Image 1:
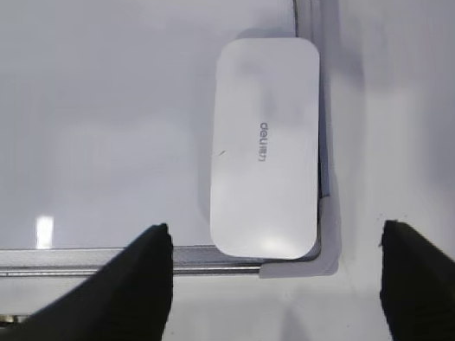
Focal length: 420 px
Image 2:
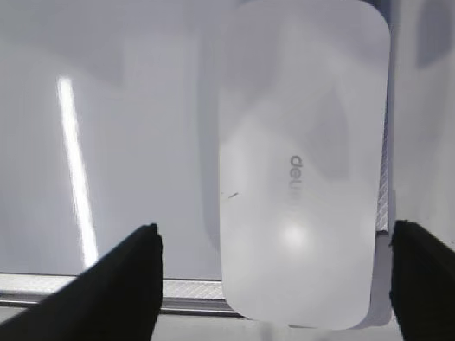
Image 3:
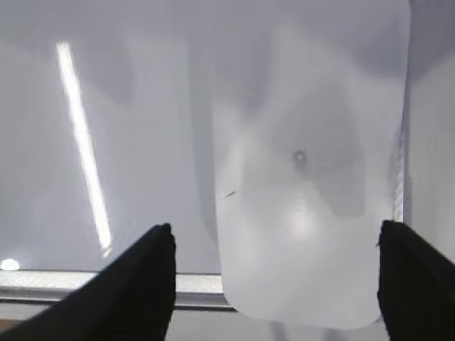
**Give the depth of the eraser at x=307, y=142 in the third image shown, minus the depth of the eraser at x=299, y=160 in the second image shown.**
-0.8 inches.

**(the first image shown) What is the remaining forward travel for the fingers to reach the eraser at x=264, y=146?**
4.7 inches.

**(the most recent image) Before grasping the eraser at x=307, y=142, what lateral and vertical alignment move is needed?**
Right: 0.4 inches; up: 0.9 inches.

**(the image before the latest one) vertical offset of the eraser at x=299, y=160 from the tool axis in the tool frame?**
Up: 0.3 inches.

